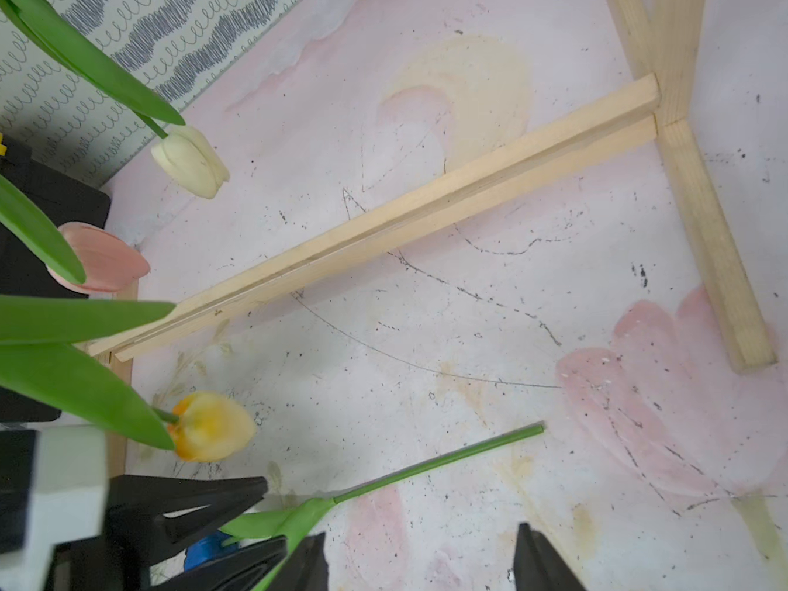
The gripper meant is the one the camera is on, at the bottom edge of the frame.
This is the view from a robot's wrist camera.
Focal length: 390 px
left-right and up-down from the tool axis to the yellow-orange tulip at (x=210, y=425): left: 4.2 inches, then down: 1.7 inches
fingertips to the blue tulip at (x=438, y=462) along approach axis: 5.4 inches
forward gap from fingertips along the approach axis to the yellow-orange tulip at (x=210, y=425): 3.8 inches
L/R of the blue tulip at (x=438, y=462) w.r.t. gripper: right
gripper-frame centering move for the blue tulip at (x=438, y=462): right: 0.5 inches, then down: 4.1 inches
